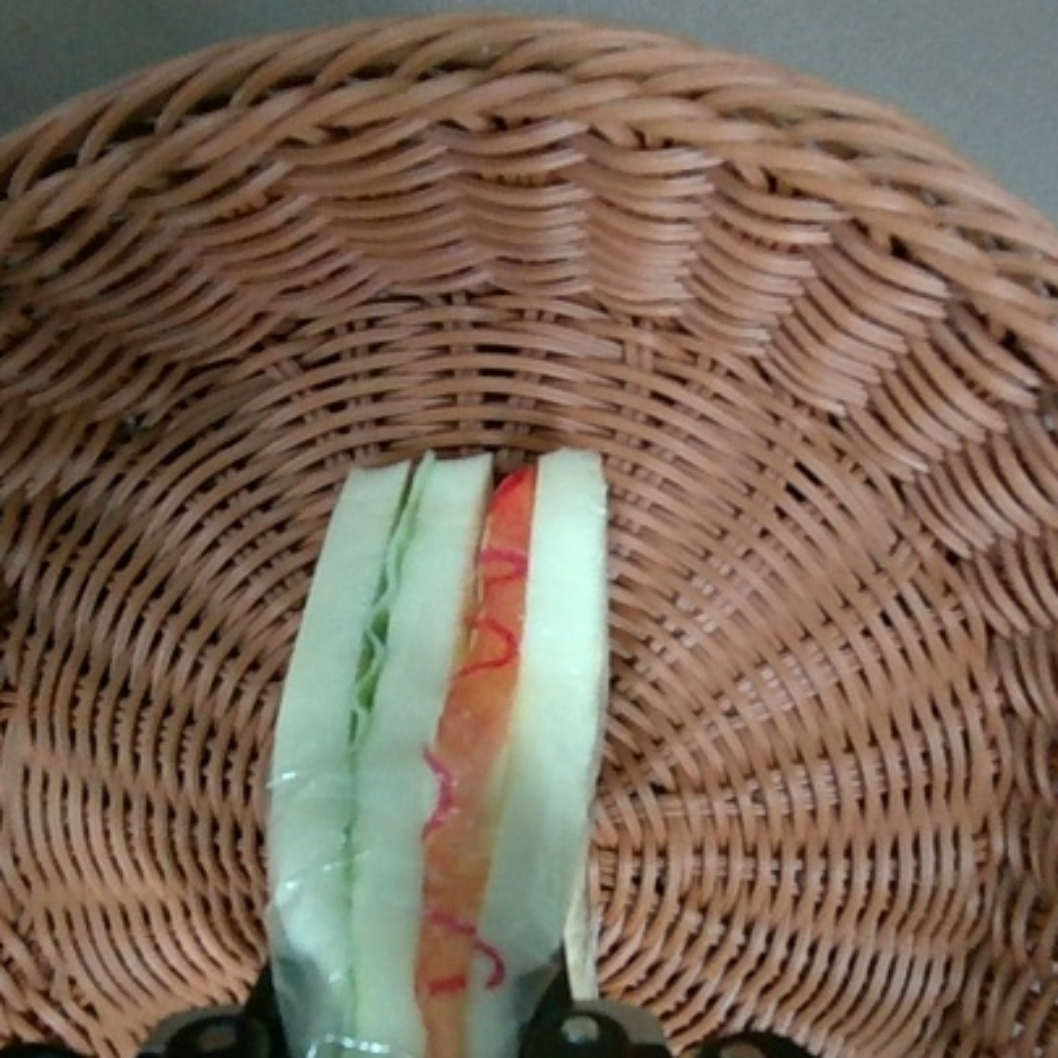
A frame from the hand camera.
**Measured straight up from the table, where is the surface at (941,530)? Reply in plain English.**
Its height is 2.0 centimeters.

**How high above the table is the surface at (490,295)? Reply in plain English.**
Its height is 1.6 centimeters.

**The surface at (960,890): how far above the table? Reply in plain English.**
Its height is 1.5 centimeters.

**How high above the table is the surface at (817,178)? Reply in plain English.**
Its height is 5.6 centimeters.

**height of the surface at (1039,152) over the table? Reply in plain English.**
Its height is 0.0 centimeters.

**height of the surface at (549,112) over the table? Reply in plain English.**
Its height is 5.6 centimeters.

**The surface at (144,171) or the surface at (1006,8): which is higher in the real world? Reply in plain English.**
The surface at (144,171) is higher.

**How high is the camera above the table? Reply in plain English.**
It's 21.3 centimeters up.

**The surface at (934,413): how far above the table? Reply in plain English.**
It's 3.4 centimeters up.

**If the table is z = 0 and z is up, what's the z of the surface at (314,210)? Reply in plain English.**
Its height is 3.7 centimeters.

